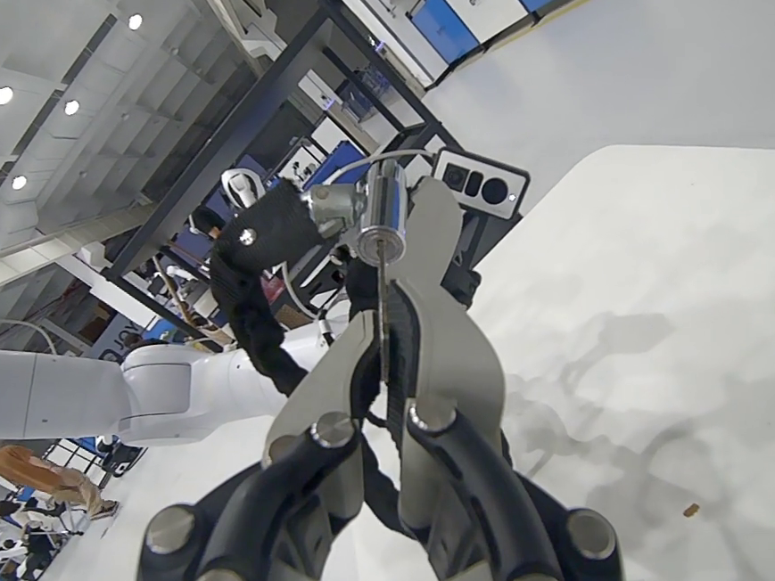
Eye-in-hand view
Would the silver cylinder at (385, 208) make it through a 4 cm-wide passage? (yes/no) Yes
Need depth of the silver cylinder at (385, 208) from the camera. Around 15.4 cm
